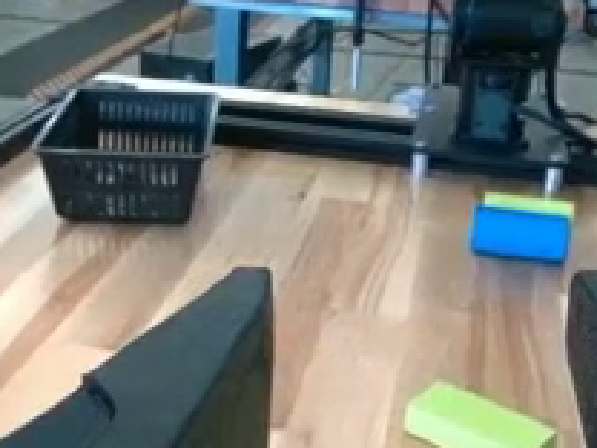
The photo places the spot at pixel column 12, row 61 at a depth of 379.1 cm.
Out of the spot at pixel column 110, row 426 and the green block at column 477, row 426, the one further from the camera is the green block at column 477, row 426.
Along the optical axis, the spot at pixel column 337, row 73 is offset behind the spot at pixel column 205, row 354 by 216.0 cm.
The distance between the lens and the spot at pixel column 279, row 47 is 223.7 cm.
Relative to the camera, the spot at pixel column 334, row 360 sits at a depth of 48.5 cm.
